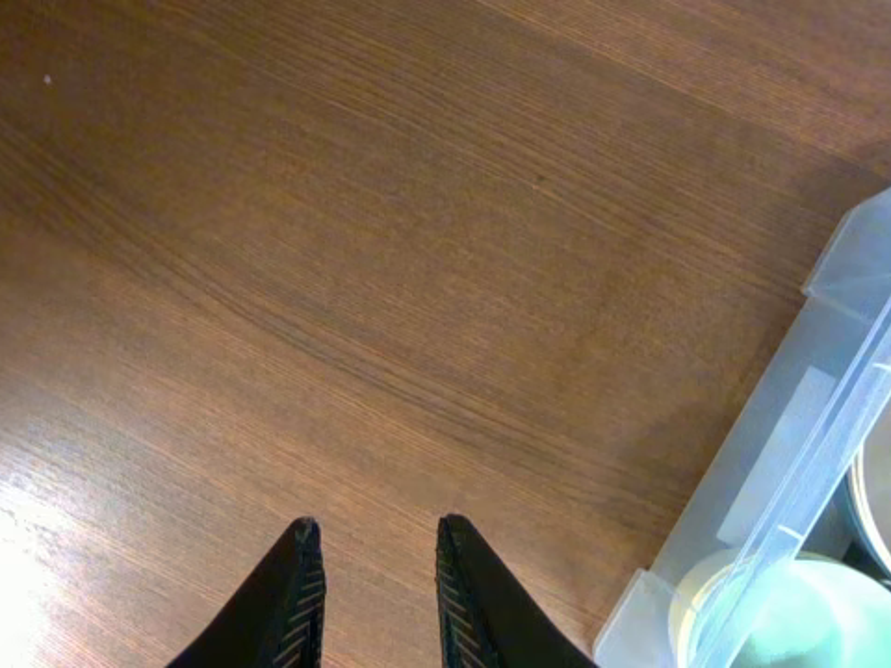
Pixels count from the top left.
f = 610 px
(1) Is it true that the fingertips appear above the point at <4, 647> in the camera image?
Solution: yes
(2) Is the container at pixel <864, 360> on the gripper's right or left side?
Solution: right
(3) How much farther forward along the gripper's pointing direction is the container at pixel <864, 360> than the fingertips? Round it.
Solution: 17 centimeters
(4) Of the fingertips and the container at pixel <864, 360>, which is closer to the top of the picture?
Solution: the container at pixel <864, 360>
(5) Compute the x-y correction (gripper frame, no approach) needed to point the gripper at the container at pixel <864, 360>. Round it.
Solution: right: 22 centimeters, then down: 6 centimeters
